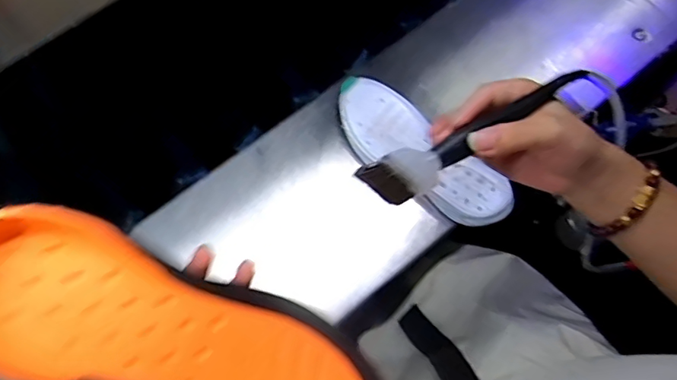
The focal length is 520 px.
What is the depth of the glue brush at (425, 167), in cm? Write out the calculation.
Edges: (367, 185), (589, 73)
Physical size across the line of sight ~ 16.2 cm
Apparent size = sqrt((589 - 367)**2 + (185 - 73)**2) = 249 px
Distance from the camera = focal length * physical size / apparent size = 520 * 16.2 / 249 = 33.8 cm
